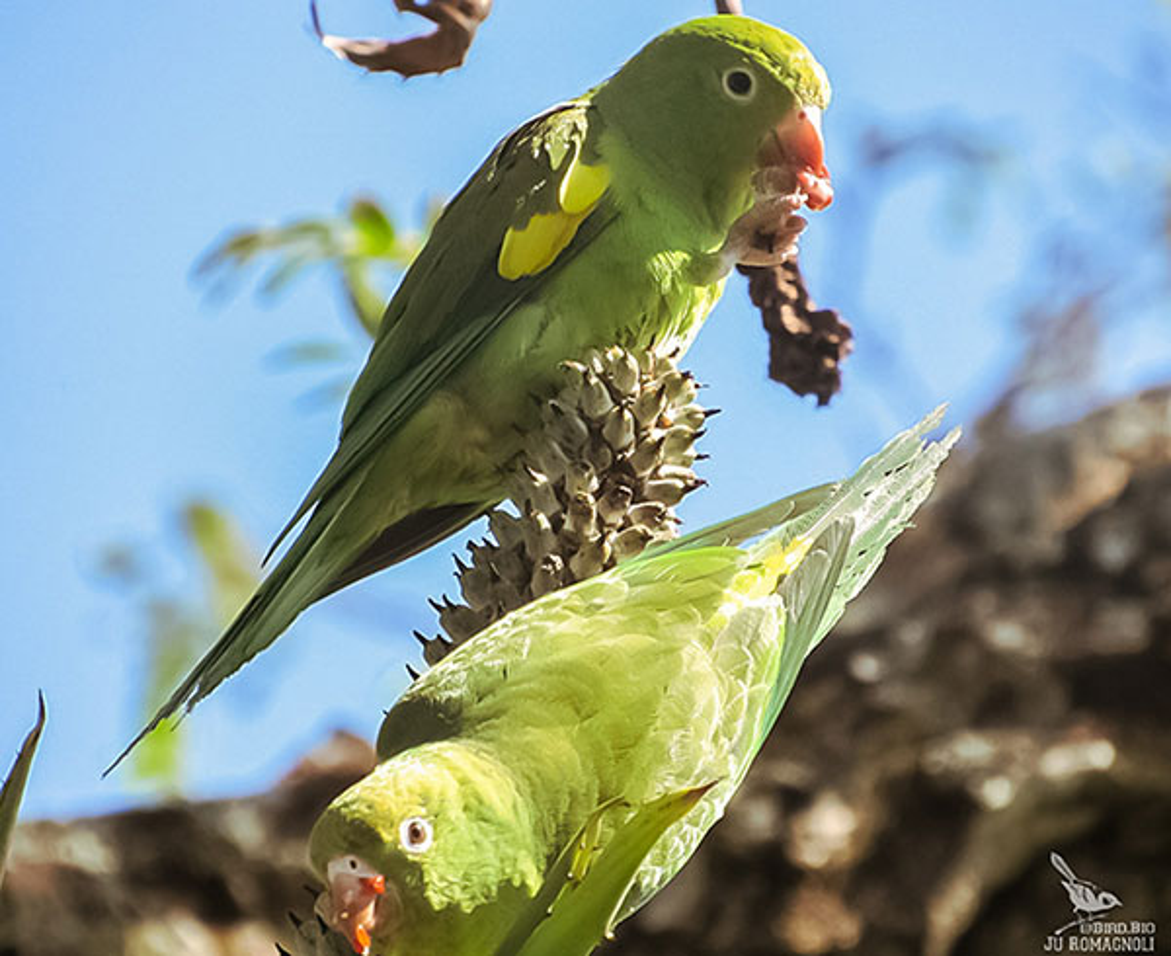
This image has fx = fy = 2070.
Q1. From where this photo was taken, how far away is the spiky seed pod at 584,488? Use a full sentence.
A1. In camera coordinates, the spiky seed pod at 584,488 has a depth of 45.2 centimetres.

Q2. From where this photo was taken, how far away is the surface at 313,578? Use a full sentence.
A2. In camera coordinates, the surface at 313,578 has a depth of 51.4 centimetres.

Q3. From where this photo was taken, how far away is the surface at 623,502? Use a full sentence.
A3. In camera coordinates, the surface at 623,502 has a depth of 45.6 centimetres.

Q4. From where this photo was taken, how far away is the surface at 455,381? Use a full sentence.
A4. In camera coordinates, the surface at 455,381 has a depth of 53.1 centimetres.

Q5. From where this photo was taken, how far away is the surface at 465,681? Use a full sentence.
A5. In camera coordinates, the surface at 465,681 has a depth of 42.7 centimetres.

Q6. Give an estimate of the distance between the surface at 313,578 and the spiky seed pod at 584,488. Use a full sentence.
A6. The estimated distance from the spiky seed pod at 584,488 to the surface at 313,578 is 9.4 centimetres.

